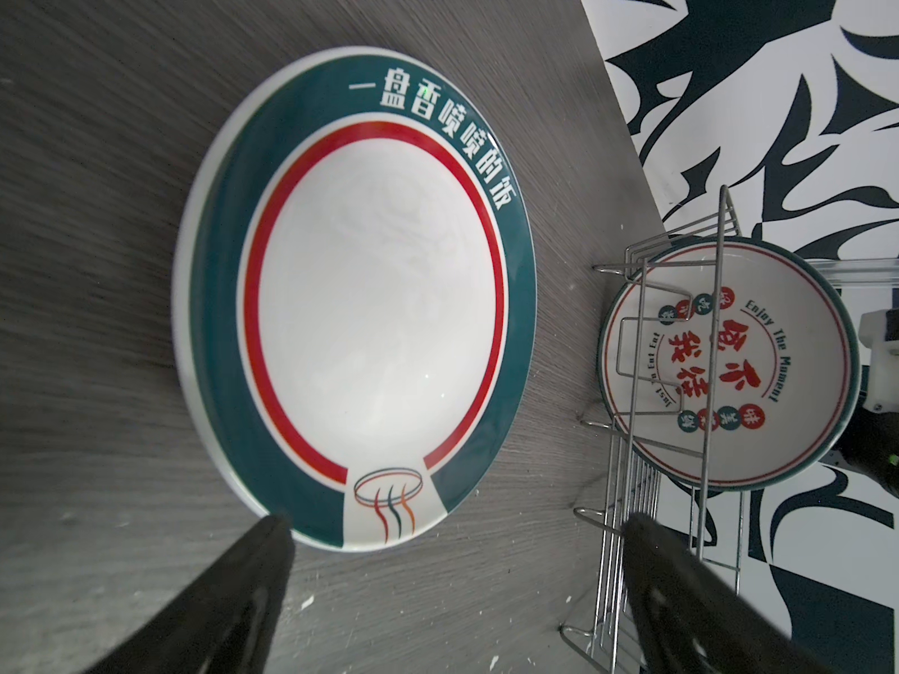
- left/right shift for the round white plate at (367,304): left: 3.7 centimetres
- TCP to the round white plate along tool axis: 9.7 centimetres
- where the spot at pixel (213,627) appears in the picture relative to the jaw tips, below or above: below
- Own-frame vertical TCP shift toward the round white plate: up
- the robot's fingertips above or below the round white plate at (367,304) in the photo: below
